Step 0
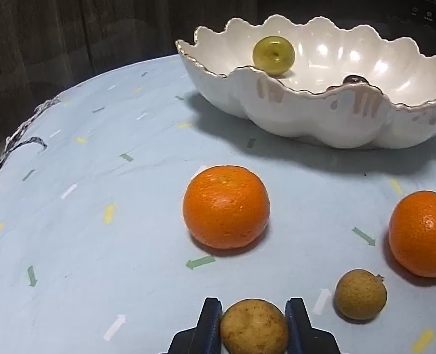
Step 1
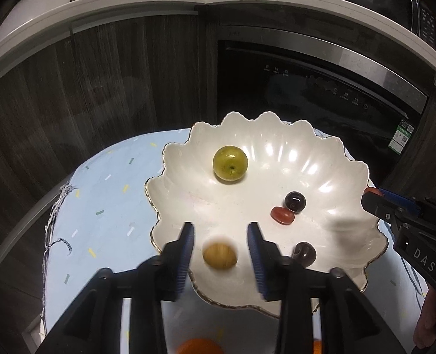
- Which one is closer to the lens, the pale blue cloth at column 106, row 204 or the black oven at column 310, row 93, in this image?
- That would be the pale blue cloth.
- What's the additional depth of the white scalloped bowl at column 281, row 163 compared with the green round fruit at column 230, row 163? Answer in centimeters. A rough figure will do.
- Just about 4 centimeters.
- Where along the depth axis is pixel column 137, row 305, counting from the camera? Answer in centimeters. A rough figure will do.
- Maybe 5 centimeters.
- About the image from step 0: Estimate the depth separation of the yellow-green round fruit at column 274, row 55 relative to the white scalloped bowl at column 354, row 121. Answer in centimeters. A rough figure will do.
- Around 15 centimeters, I think.
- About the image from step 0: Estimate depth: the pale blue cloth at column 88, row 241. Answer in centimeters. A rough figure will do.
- I'd estimate 16 centimeters.
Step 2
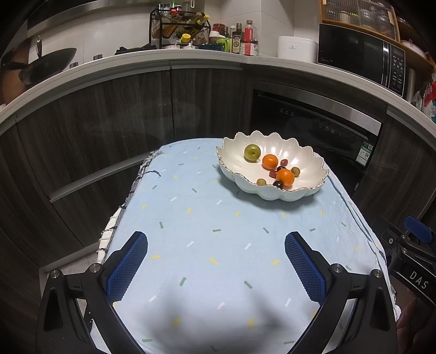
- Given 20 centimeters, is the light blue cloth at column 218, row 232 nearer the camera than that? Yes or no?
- No.
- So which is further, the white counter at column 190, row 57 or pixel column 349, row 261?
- The white counter at column 190, row 57 is the farther one.
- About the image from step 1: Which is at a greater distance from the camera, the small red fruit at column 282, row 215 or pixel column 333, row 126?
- My answer is pixel column 333, row 126.
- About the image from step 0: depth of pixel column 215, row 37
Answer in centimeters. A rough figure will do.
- It's 32 centimeters away.
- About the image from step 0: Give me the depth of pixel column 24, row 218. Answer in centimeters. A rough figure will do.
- I'd say 18 centimeters.
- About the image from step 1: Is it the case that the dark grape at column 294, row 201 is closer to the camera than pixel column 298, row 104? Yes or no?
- Yes.
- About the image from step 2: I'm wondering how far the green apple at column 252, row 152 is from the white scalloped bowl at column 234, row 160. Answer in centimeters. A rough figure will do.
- 5 centimeters
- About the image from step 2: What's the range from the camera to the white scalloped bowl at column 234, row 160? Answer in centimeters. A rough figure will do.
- About 46 centimeters.
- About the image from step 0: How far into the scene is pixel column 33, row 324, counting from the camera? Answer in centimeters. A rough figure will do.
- 12 centimeters from the camera.
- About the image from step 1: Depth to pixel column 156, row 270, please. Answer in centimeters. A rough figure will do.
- 7 centimeters, roughly.
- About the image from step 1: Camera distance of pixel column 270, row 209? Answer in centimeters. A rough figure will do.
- Estimated at 23 centimeters.
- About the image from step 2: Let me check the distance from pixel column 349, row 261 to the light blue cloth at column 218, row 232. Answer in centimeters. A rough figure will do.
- Looks like 27 centimeters.
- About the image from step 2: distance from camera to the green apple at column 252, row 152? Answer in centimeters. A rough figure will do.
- The depth is 45 centimeters.
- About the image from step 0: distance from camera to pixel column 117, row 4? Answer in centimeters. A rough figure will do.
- Approximately 46 centimeters.
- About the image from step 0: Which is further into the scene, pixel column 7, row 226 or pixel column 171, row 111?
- I'd go with pixel column 171, row 111.
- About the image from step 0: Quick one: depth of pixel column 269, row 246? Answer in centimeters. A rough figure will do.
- That's 15 centimeters.
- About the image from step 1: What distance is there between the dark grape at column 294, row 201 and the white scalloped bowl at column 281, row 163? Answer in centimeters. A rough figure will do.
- About 8 centimeters, straight-line.
